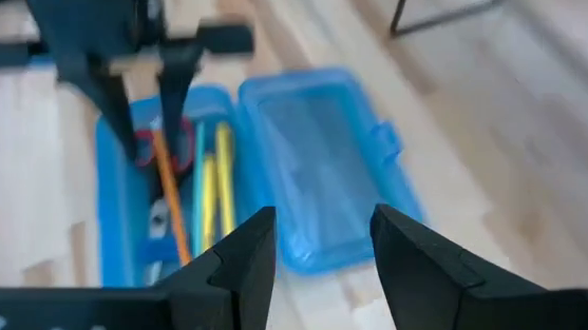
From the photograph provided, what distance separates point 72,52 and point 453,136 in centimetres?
36.1

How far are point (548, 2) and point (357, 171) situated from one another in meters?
0.210

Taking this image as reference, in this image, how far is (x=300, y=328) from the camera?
0.290 m

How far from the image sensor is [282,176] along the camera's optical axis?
359 mm

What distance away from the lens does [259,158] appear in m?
0.355

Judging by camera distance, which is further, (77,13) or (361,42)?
(361,42)

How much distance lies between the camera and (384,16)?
18.78 inches

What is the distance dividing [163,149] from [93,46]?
0.147 m

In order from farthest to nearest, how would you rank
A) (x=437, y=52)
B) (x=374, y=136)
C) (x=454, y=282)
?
(x=437, y=52) → (x=374, y=136) → (x=454, y=282)

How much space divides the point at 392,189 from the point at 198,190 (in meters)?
0.192

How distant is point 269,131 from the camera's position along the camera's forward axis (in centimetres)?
38.3

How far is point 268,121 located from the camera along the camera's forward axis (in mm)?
390

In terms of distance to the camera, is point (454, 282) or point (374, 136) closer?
point (454, 282)

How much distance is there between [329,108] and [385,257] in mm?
320

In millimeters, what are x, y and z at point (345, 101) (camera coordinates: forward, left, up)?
(400, -60, 73)

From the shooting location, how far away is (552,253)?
32.2 cm

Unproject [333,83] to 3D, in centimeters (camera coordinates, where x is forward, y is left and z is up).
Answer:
(40.2, -4.5, 9.5)

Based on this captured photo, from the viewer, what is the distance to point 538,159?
0.370 metres

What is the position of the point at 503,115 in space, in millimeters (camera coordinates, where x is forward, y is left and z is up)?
(397, -241, 57)

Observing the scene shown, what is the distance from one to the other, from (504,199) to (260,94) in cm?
27.7

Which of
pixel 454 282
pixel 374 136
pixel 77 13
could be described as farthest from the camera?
pixel 374 136

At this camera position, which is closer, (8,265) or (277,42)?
(8,265)

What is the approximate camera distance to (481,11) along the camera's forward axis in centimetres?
48.2
